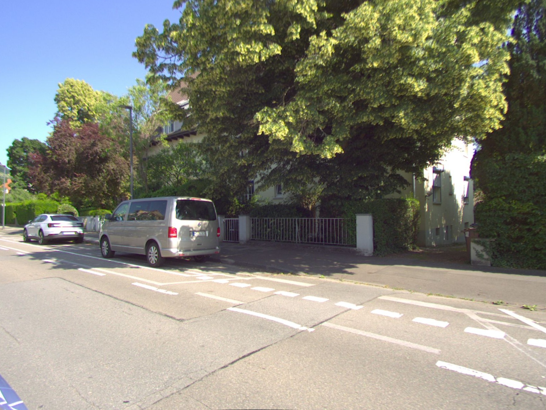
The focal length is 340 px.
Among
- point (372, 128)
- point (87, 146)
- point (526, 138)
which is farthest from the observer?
point (87, 146)

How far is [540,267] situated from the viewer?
817cm

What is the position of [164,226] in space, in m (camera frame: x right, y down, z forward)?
(-2.90, 0.55, 9.00)

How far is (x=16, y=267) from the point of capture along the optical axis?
9.70 m

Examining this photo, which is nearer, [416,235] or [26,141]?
[416,235]

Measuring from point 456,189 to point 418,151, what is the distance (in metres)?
10.3

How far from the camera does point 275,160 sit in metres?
10.7

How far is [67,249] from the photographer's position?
15143 mm

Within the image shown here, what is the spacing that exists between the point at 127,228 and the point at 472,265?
954 centimetres

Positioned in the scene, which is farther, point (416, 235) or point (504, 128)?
point (416, 235)

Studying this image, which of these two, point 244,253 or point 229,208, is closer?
point 244,253

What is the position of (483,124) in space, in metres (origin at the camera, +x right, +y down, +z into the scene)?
(4.37, -1.63, 7.26)

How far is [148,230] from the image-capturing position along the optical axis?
9356 millimetres

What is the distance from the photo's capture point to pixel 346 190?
36.5 feet

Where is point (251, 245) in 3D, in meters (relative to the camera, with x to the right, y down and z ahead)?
(-0.89, 1.59, 13.80)

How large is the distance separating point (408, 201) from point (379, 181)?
239 centimetres

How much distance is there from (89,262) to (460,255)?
1182 cm

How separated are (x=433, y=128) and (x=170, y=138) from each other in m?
22.1

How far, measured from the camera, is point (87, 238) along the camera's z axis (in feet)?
66.6

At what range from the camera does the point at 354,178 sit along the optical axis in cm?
1066

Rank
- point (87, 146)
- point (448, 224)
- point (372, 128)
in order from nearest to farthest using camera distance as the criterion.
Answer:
point (372, 128), point (448, 224), point (87, 146)

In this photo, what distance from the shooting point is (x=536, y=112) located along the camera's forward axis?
26.2ft

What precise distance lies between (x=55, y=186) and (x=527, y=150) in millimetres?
27037
